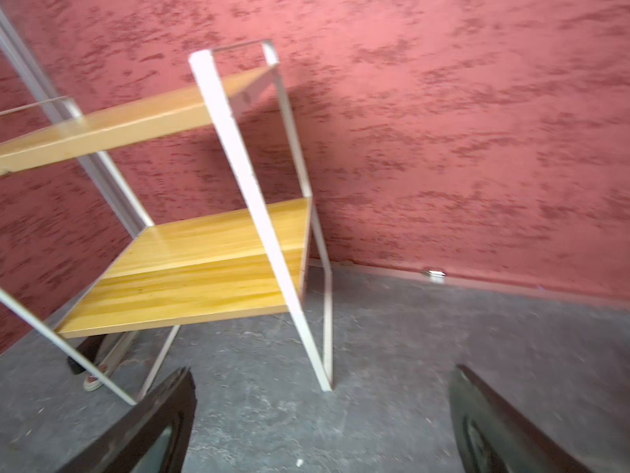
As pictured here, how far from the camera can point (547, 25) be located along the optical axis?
9.85 inches

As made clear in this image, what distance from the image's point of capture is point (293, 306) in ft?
0.838

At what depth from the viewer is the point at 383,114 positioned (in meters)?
0.356

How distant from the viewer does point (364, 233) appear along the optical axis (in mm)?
491

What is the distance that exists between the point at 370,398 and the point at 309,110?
37.6 cm

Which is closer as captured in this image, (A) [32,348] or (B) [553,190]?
(B) [553,190]

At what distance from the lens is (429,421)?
0.984 feet

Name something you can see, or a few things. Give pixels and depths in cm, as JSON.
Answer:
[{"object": "shelf", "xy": [198, 267], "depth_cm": 33.7}]

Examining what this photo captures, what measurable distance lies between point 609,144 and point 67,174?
1004 millimetres

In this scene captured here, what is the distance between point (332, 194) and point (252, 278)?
8.97 inches

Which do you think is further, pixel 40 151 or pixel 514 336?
pixel 514 336

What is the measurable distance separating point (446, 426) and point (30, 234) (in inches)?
34.37

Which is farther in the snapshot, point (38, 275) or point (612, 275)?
point (38, 275)

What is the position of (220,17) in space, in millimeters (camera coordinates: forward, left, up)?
(362, 130, 282)

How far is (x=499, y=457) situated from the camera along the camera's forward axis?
66 millimetres

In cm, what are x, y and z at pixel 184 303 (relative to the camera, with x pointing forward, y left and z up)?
(29.1, 14.1, -6.7)

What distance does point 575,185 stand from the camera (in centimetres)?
31.9

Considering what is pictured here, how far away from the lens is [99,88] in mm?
543
